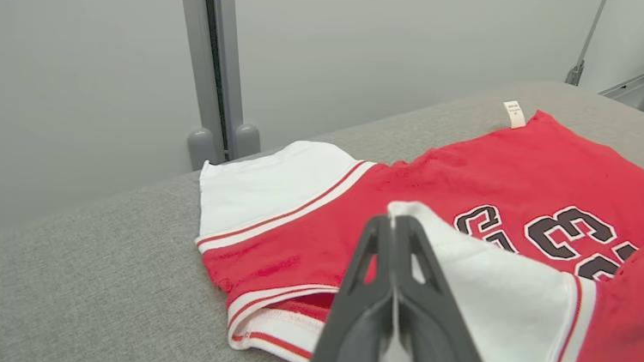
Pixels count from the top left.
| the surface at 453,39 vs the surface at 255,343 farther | the surface at 453,39 |
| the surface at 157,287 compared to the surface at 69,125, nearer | the surface at 157,287 |
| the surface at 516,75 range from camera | 98.9 cm |
